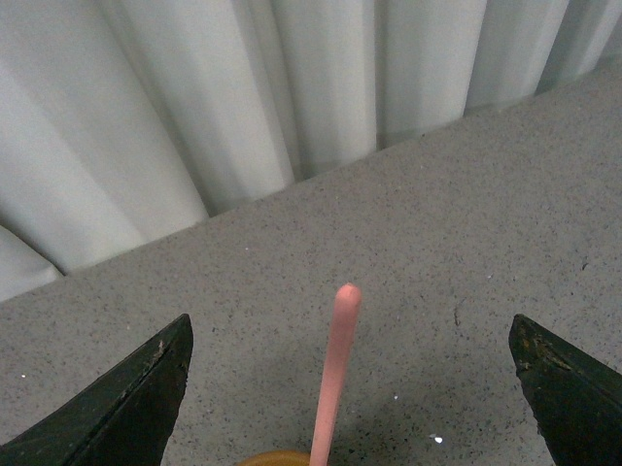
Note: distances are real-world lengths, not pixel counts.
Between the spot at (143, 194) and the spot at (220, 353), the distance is 17.5 cm.
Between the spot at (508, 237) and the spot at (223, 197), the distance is 32.6 cm.
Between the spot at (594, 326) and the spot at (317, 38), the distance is 35.8 cm.
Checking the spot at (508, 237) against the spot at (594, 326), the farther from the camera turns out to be the spot at (508, 237).
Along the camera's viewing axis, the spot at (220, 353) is 34.1 cm out.
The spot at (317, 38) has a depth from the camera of 38.2 cm.
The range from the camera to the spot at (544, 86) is 55.1 cm.
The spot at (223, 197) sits 48.5 cm from the camera.
